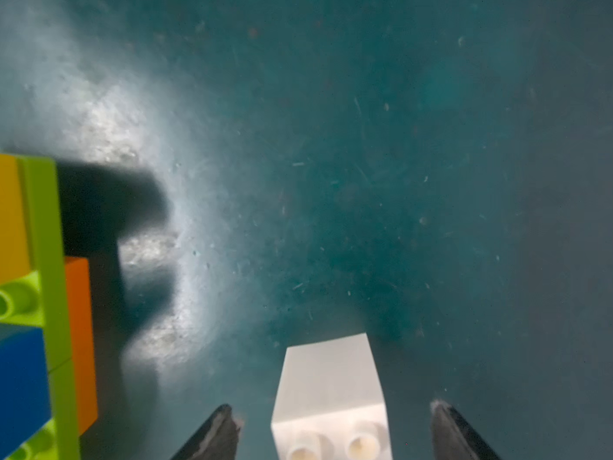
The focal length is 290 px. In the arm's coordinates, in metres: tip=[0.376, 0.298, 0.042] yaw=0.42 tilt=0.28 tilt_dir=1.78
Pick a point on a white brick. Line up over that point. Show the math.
White brick: pixel (331, 425)
Where the gripper would land: (337, 427)
Offset right in the image ≈ -0.003 m
Offset up in the image ≈ 0.010 m
Image right, in the arm's axes = (cos(yaw), sin(yaw)) = (cos(0.42), sin(0.42)) = (0.913, 0.408)
Image up, in the arm's axes = (-sin(yaw), cos(yaw)) = (-0.408, 0.913)
Move = offset right × image right + offset up × image up = -0.003 × (0.913, 0.408) + 0.010 × (-0.408, 0.913) = (-0.007, 0.008) m
Goal = tip + move = (0.376, 0.298) + (-0.007, 0.008) = (0.369, 0.306) m
Distance to move = √((-0.007)² + 0.008²) = 0.011 m
Lined up before the move (within 0.02 m)? 0.011 < 0.02, so yes
